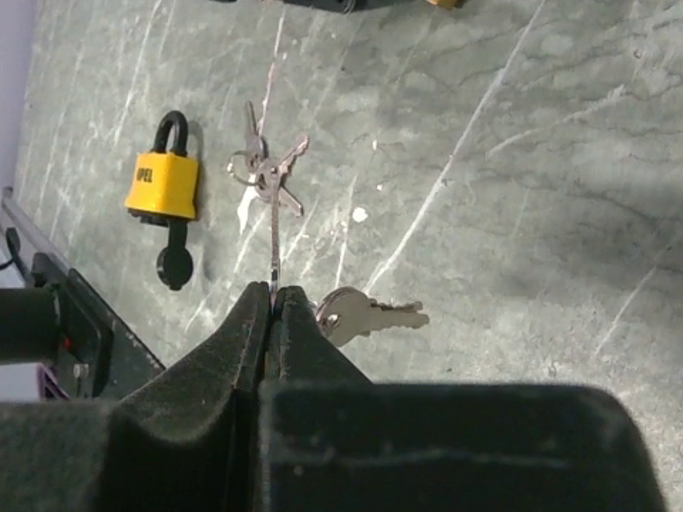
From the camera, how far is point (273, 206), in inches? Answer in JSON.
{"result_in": 11.5}
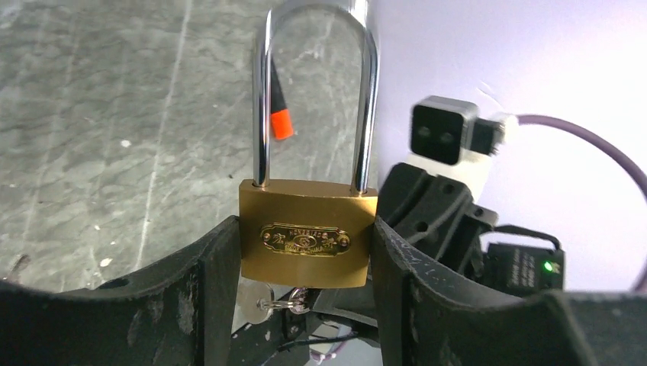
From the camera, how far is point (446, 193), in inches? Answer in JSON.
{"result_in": 8.2}
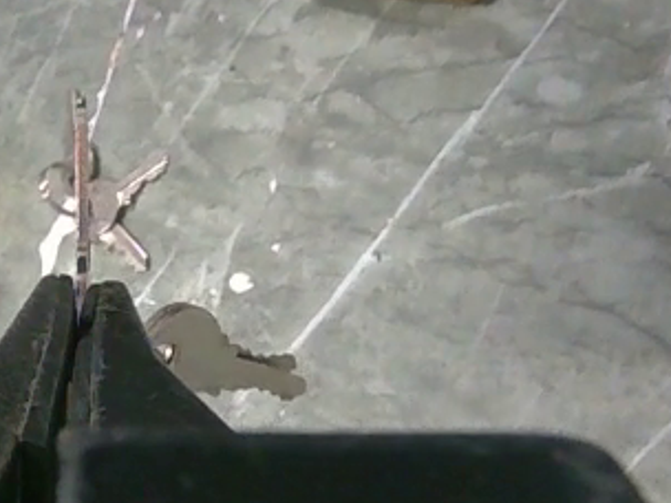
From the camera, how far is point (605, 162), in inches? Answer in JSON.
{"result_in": 8.6}
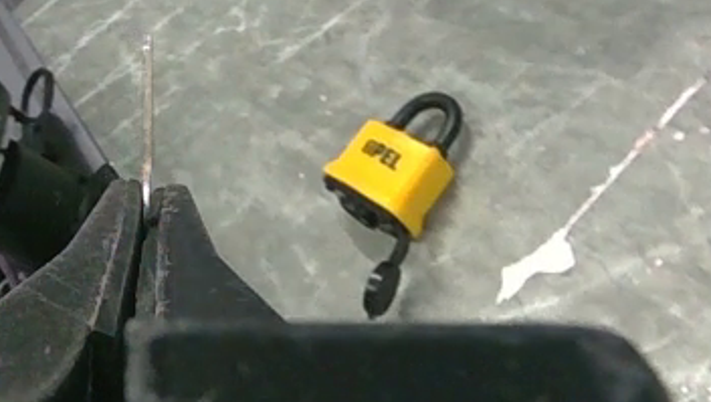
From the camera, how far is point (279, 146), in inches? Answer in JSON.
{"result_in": 18.3}
